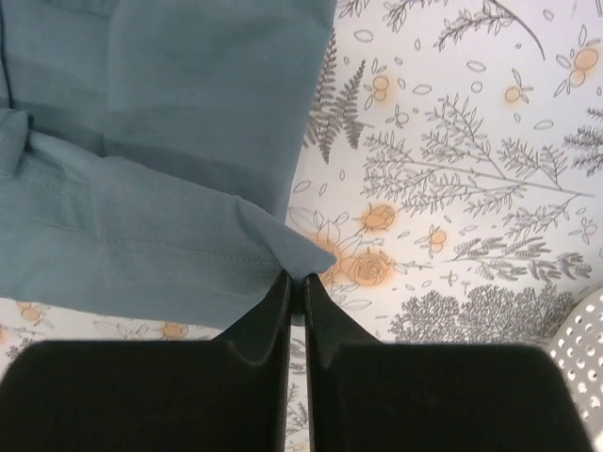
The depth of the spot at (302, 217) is 24.4 centimetres.
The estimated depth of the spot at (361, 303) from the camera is 27.4 centimetres.
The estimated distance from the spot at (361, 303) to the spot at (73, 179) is 20.3 centimetres.
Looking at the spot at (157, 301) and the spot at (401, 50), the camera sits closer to the spot at (401, 50).
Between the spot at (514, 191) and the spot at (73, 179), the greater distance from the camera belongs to the spot at (514, 191).
